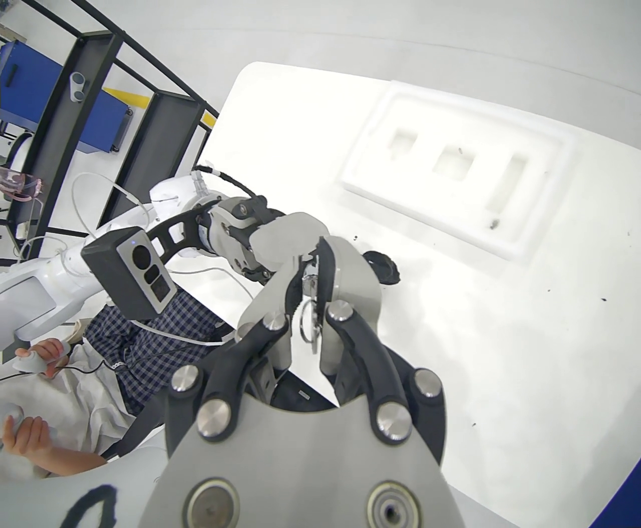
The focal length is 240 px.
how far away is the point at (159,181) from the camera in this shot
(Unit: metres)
0.985 metres.

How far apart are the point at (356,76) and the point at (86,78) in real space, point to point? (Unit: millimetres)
That's roughly 863 millimetres.

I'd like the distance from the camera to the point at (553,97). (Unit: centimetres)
Roughly 83.8 centimetres from the viewpoint.

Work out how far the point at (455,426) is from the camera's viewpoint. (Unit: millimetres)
The depth is 361 millimetres.

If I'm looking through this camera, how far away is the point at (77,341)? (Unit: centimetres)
Close to 82.8 centimetres.

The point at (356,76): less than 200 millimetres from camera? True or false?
False.

